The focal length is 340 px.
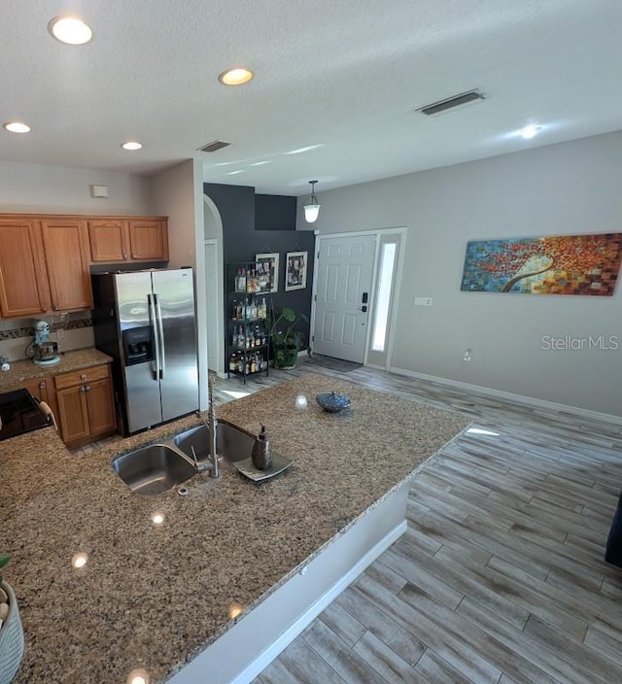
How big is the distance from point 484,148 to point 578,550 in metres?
3.54

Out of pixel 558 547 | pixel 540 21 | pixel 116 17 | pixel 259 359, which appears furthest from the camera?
pixel 259 359

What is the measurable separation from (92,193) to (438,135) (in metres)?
3.25

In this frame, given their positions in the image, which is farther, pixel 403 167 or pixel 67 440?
pixel 403 167

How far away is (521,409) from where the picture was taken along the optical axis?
4.01 metres

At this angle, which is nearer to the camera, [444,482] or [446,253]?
[444,482]

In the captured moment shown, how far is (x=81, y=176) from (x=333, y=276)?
141 inches

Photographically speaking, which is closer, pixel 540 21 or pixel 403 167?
pixel 540 21

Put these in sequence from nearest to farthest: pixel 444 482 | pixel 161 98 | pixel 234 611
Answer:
pixel 234 611 → pixel 161 98 → pixel 444 482

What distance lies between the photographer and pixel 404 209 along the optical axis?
4703mm

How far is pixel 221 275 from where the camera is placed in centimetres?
475

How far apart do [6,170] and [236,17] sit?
9.38 ft

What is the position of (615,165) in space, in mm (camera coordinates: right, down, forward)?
(2925, -1693, 3277)

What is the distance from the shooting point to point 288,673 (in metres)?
1.49

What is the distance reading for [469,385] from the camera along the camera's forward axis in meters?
4.52

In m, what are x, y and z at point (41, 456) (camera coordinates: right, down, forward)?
(-1.19, 0.50, 1.51)

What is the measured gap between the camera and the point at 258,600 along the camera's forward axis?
0.91 meters

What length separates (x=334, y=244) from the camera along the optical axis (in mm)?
5570

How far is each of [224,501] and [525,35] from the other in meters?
2.34

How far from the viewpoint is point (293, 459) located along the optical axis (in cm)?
156

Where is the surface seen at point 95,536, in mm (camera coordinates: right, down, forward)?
(-685, 620, 1086)

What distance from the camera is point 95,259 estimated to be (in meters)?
3.16

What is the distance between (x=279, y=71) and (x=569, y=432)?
13.2ft
